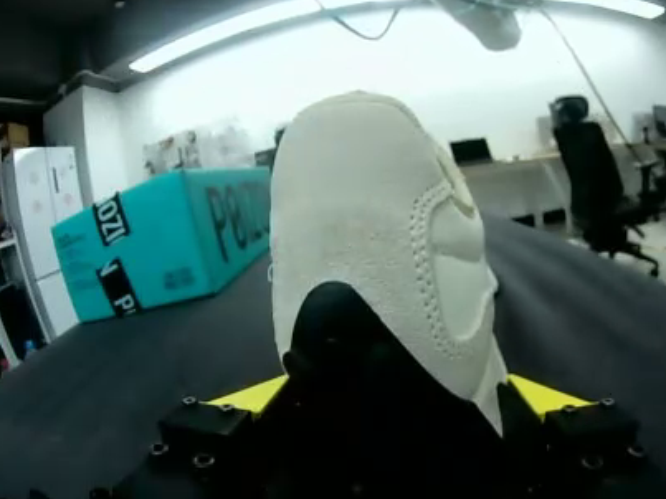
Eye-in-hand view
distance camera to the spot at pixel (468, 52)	278.8 cm
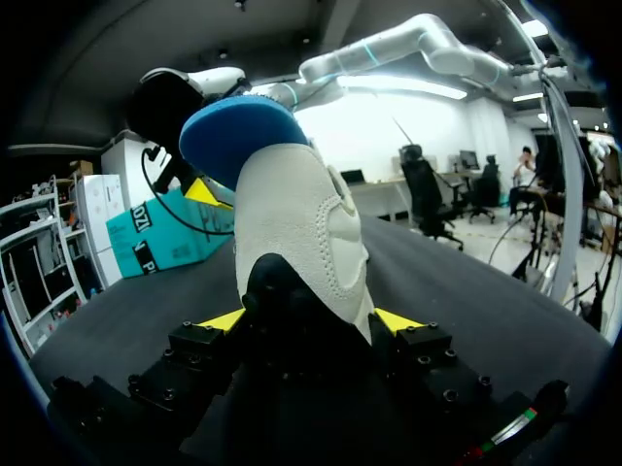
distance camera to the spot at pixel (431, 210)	176.0 cm
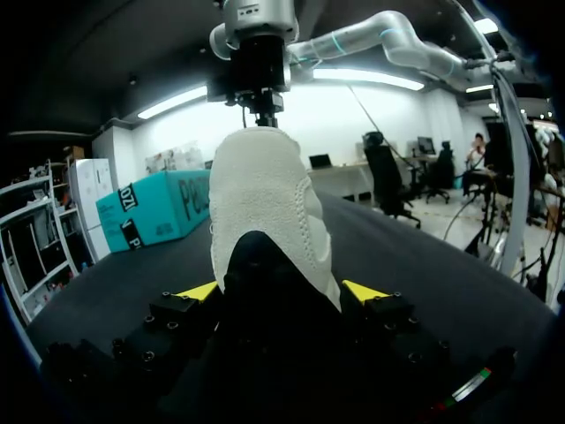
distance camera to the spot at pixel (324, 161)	292.4 cm
